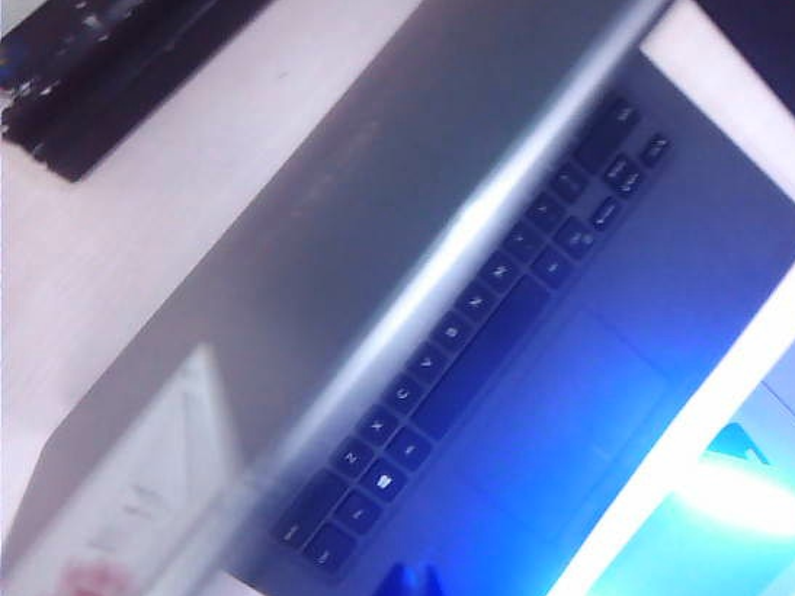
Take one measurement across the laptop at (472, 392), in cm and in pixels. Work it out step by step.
Actual size ≈ 22.7 cm
Edge pixels: (252, 205), (606, 506)
Size in the image = √((606 - 252)² + (506 - 205)²) = 465 px
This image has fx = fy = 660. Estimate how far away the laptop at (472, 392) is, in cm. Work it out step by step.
Distance = focal length · actual size / size in the image = 660 · 22.7 / 465 = 32.2 cm
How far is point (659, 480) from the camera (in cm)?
35.0
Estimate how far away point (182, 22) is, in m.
0.276
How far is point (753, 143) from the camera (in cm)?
35.8
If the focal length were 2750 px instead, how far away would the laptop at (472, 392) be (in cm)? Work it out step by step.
Distance = focal length · actual size / size in the image = 2750 · 22.7 / 465 = 134.2 cm
